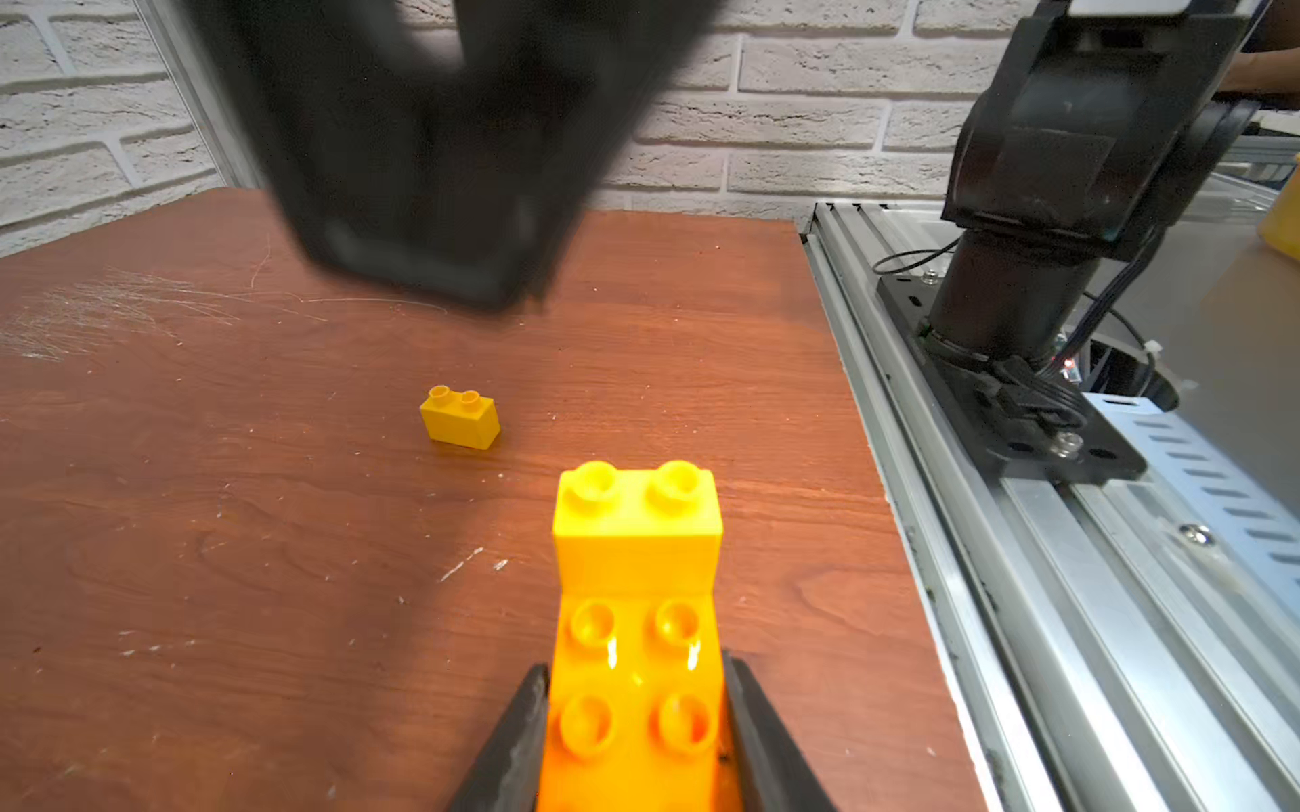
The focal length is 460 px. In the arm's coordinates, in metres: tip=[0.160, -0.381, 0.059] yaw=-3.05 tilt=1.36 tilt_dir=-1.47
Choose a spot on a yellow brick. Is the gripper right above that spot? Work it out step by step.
Yellow brick: pixel (637, 520)
Where the gripper would land: (640, 676)
Gap right in the picture: about 0.000 m
Gap up in the picture: about 0.011 m
Picture right, in the arm's axes = (cos(yaw), sin(yaw)) = (cos(-3.05), sin(-3.05)) = (-0.996, -0.091)
Picture up, in the arm's axes = (-sin(yaw), cos(yaw)) = (0.091, -0.996)
Move = gap right * picture right + gap up * picture up = 0.000 * (-0.996, -0.091) + 0.011 * (0.091, -0.996) = (0.001, -0.011) m
New position = tip + move = (0.160, -0.381) + (0.001, -0.011) = (0.161, -0.392) m
Distance to move = sqrt(0.001^2 + (-0.011)^2) = 0.011 m
Lined up (within 0.02 m)? 0.011 < 0.02, so yes
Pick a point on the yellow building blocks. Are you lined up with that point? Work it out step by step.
Yellow building blocks: pixel (634, 711)
Where the gripper would land: (640, 676)
Gap right in the picture: about -0.001 m
Gap up in the picture: about -0.011 m
Picture right, in the arm's axes = (cos(yaw), sin(yaw)) = (cos(-3.05), sin(-3.05)) = (-0.996, -0.091)
Picture up, in the arm's axes = (-sin(yaw), cos(yaw)) = (0.091, -0.996)
Move = gap right * picture right + gap up * picture up = -0.001 * (-0.996, -0.091) + (-0.011) * (0.091, -0.996) = (0.000, 0.011) m
New position = tip + move = (0.160, -0.381) + (0.000, 0.011) = (0.160, -0.370) m
Distance to move = sqrt(0.000^2 + 0.011^2) = 0.011 m
Lined up (within 0.02 m)? 0.011 < 0.02, so yes
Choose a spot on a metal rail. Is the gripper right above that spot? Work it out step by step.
Metal rail: pixel (986, 563)
Where the gripper would land: (640, 676)
Gap right in the picture: about 0.139 m
Gap up in the picture: about 0.067 m
Picture right, in the arm's axes = (cos(yaw), sin(yaw)) = (cos(-3.05), sin(-3.05)) = (-0.996, -0.091)
Picture up, in the arm's axes = (-sin(yaw), cos(yaw)) = (0.091, -0.996)
Move = gap right * picture right + gap up * picture up = 0.139 * (-0.996, -0.091) + 0.067 * (0.091, -0.996) = (-0.132, -0.079) m
New position = tip + move = (0.160, -0.381) + (-0.132, -0.079) = (0.028, -0.460) m
Distance to move = sqrt((-0.132)^2 + (-0.079)^2) = 0.154 m
Lined up (within 0.02 m)? 0.154 >= 0.02, so no
